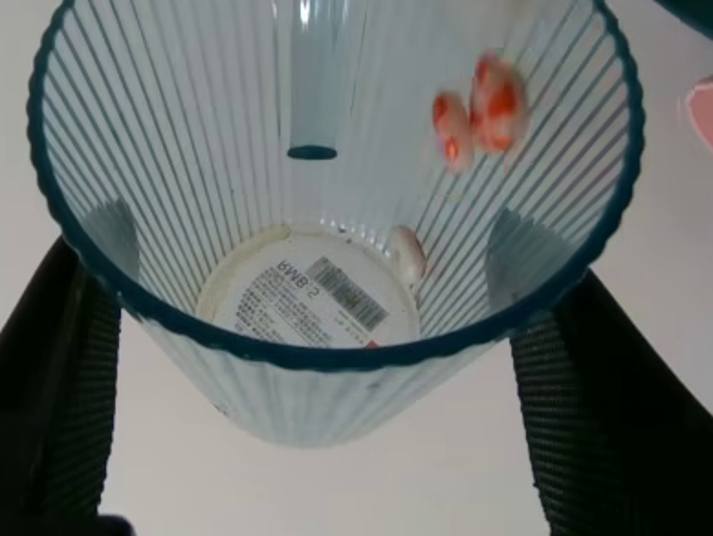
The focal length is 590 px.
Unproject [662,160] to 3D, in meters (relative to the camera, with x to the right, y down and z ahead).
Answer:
(0.183, -0.066, 0.393)

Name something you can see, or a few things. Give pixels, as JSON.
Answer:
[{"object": "solid", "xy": [501, 105]}, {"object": "cup", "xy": [323, 206]}]

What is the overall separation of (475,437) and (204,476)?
18.9 cm

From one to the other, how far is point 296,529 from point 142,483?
4.59 inches

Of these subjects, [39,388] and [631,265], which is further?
[631,265]

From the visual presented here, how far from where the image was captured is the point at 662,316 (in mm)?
399

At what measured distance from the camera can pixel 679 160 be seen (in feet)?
1.287

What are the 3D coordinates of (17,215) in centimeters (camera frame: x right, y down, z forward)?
(-23.9, -3.7, 38.6)

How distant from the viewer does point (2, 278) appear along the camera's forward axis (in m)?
0.390

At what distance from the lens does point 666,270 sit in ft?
1.304

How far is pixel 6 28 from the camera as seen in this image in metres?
0.371

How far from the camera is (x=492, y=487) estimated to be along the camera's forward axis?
1.335 feet

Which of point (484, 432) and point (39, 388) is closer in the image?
point (39, 388)

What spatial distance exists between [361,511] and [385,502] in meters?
0.018

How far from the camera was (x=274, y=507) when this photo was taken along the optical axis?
1.367 ft

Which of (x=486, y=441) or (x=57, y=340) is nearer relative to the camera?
(x=57, y=340)

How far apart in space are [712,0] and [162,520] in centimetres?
42.8

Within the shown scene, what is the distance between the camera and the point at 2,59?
1.229 feet
